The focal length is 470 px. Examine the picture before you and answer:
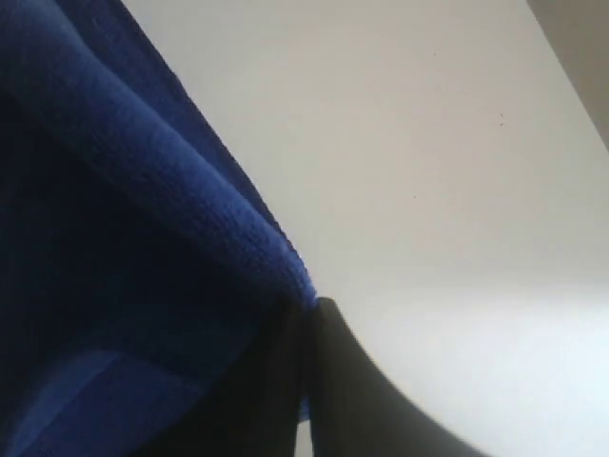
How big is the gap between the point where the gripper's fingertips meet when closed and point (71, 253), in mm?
84

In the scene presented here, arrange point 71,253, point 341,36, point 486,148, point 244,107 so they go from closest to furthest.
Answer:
point 71,253
point 244,107
point 341,36
point 486,148

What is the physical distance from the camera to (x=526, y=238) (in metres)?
0.290

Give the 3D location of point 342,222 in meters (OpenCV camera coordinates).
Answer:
(0.018, 0.006, 0.223)

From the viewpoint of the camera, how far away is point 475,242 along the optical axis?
0.876 ft

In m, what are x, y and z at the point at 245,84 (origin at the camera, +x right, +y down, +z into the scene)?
(-0.026, -0.056, 0.209)

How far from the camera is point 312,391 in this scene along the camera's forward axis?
0.305 feet

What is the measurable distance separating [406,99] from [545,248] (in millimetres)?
134

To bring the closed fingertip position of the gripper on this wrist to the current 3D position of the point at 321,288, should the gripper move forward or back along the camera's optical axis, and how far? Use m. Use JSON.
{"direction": "forward", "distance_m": 0.091}

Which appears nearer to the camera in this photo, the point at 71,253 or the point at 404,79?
the point at 71,253

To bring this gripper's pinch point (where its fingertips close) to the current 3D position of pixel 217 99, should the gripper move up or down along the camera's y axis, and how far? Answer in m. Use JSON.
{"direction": "up", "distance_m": 0.079}

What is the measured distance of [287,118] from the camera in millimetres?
218

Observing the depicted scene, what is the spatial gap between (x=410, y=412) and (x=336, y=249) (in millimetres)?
149

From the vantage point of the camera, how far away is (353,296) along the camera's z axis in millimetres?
219

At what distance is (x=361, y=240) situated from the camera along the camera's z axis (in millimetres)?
227

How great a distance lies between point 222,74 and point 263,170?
4.5 cm

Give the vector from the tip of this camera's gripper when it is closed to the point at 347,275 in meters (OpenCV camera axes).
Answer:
(0.021, -0.001, 0.099)

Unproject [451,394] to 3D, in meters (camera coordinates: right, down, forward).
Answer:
(0.075, 0.093, 0.239)

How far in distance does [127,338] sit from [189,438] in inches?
4.15

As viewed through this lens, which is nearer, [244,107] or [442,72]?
[244,107]

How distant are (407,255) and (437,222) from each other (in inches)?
1.15

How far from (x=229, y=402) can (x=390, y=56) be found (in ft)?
0.744

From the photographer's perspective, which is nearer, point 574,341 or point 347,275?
point 347,275

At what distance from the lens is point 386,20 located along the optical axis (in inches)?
10.31

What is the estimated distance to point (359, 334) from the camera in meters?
0.217

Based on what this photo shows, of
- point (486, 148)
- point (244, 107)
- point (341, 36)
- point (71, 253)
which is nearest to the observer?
point (71, 253)

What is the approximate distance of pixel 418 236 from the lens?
0.246m
